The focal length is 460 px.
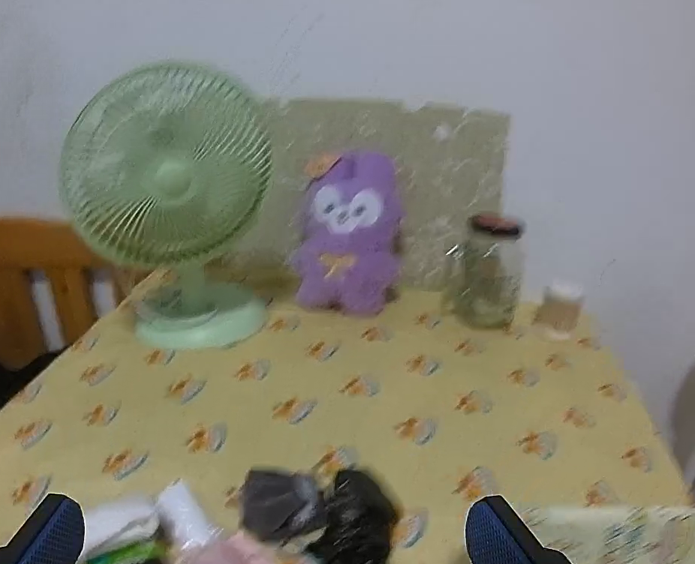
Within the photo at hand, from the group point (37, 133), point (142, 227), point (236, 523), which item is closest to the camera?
point (236, 523)

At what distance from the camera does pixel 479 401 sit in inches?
17.48

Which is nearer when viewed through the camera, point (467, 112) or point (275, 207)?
point (467, 112)

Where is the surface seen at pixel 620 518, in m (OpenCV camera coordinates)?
(0.149, 0.112, 0.188)

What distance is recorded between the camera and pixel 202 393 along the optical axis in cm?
43.4

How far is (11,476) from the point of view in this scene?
11.61 inches

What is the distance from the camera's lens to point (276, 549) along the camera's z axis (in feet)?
0.887

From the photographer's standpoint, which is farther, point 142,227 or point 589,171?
point 589,171

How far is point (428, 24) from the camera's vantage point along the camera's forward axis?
0.571 meters

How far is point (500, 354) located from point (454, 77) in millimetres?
377

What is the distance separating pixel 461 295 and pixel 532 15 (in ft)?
1.393

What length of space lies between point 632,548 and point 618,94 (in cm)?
61.7

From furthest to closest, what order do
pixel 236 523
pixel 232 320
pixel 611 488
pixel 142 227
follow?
pixel 232 320, pixel 142 227, pixel 611 488, pixel 236 523

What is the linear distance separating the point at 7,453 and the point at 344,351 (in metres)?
0.378

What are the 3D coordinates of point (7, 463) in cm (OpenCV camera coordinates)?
(-30.2, 15.3, 30.7)

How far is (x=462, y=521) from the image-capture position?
0.990 feet

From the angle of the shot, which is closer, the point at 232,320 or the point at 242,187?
the point at 242,187

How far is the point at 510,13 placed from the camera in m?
0.548

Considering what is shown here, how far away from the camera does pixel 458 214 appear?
2.178 ft

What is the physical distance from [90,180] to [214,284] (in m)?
0.287

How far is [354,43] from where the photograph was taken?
1.947 feet

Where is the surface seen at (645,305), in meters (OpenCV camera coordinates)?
(0.504, 0.014, 0.664)

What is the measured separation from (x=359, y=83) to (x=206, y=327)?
39.4 centimetres
